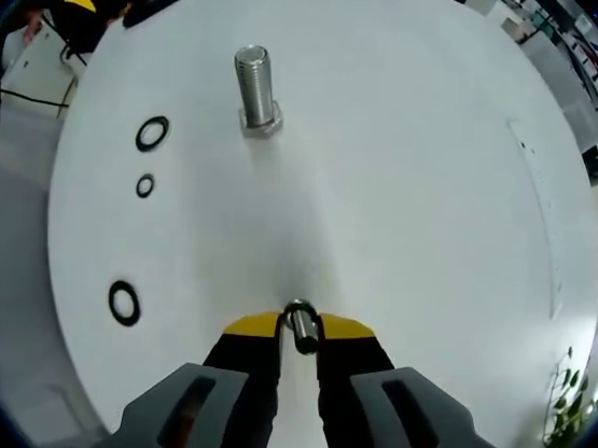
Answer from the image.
What's the distance from my viewpoint to the large washer @ (151, 131)? [cm]
Answer:
15.1
please estimate depth for the small washer @ (144, 184)
[cm]
Answer:
14.3
In this picture, how far from the camera is the spot at pixel (383, 401)? [cm]
Answer:
4.6
How far into the scene is the large bolt @ (256, 88), counting from the camera? [cm]
Answer:
11.1
